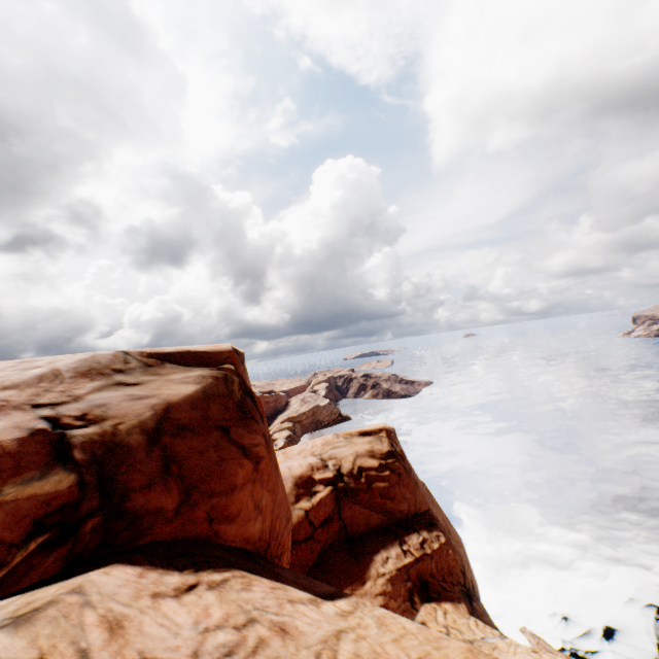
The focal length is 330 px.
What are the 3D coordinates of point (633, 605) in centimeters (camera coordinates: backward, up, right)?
(-2914, -2445, 2691)

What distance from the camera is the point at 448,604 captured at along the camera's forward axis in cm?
1686

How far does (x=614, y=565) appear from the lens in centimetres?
3359

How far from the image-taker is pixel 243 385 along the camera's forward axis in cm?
1009

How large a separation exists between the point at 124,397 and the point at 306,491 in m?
14.9

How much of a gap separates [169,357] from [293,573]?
21.0ft

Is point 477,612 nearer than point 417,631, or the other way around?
point 417,631

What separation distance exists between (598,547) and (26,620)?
5102 cm

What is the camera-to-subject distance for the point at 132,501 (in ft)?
18.4

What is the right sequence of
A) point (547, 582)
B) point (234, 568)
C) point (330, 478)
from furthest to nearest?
point (547, 582)
point (330, 478)
point (234, 568)

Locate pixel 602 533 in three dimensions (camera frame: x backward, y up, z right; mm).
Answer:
(-38219, -23708, 31710)

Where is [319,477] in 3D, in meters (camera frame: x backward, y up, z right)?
(-20.83, -9.34, -0.62)

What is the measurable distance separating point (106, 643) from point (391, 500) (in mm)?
20667

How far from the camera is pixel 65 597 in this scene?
3898mm

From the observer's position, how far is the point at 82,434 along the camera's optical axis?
19.6ft

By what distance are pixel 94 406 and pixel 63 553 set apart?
9.74 feet

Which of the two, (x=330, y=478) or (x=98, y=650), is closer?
(x=98, y=650)

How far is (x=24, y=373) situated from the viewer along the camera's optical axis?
7.32 metres

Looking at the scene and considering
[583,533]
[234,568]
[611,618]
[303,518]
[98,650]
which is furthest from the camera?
[583,533]

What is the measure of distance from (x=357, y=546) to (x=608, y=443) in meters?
64.7

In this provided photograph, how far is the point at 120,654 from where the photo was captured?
3514 mm

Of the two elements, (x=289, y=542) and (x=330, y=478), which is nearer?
(x=289, y=542)

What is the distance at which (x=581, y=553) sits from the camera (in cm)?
3591
